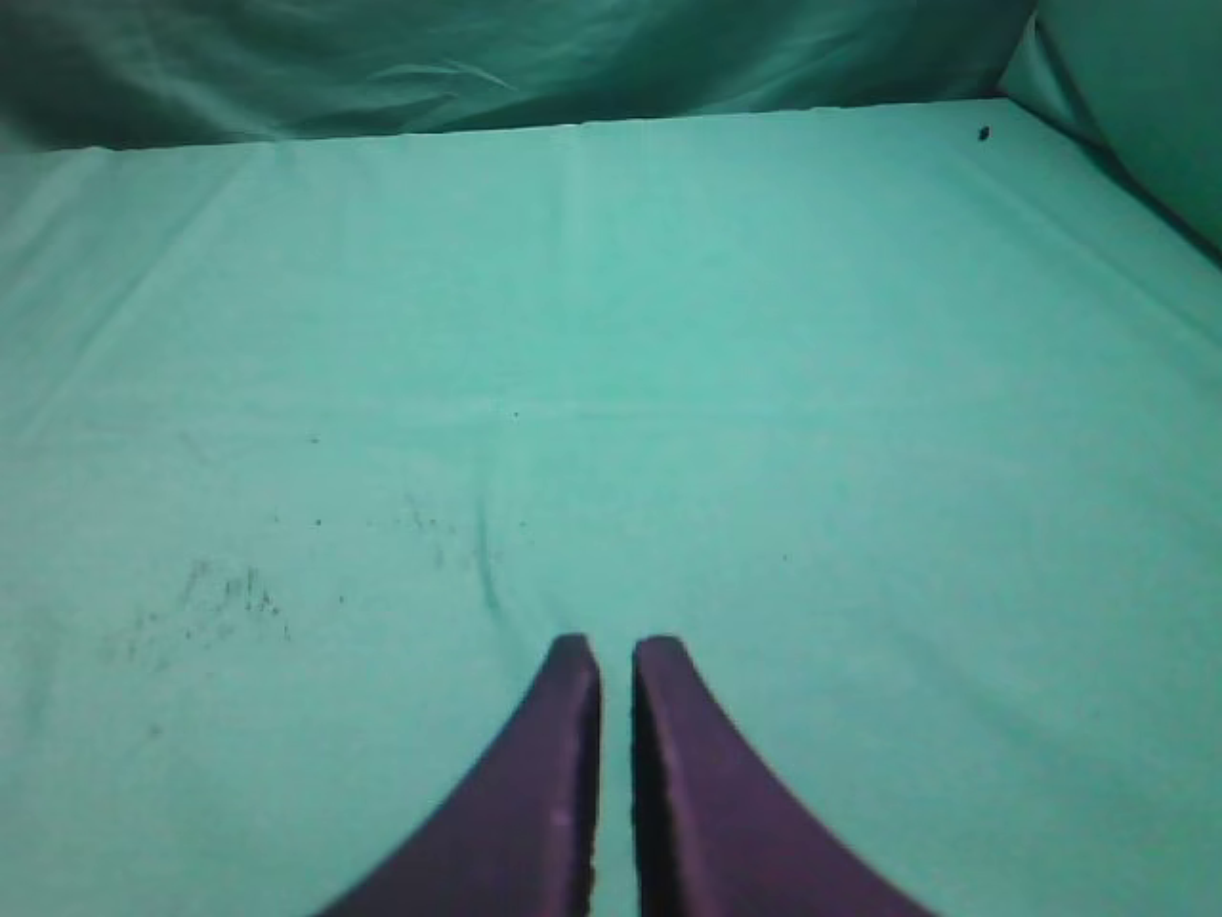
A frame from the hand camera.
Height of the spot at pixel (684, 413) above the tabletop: 0 centimetres
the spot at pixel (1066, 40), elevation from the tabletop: 5 centimetres
